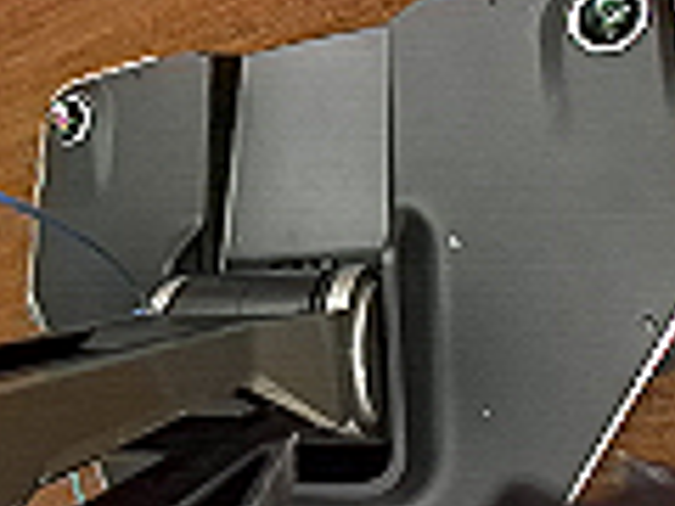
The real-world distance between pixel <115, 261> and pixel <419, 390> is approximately 0.35 m.
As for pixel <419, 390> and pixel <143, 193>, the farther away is pixel <143, 193>.
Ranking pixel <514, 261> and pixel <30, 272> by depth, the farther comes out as pixel <30, 272>.
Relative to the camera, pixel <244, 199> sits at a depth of 0.53 m.
